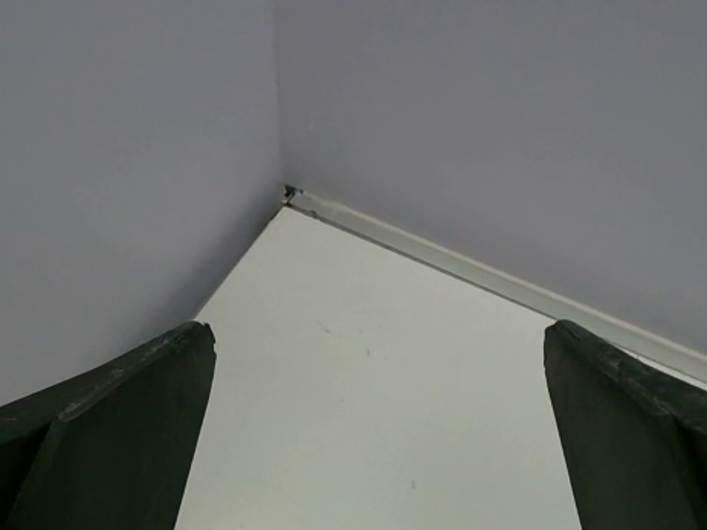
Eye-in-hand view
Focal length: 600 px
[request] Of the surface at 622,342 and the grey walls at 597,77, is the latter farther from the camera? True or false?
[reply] False.
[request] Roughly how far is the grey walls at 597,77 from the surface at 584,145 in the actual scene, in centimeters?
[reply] 7.2 centimeters.
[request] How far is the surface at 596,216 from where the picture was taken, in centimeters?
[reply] 59.5 centimeters.
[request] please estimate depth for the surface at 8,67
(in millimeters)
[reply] 376 millimeters.
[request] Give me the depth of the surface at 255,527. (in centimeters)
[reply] 52.3 centimeters.
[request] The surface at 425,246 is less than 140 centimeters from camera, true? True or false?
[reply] True.
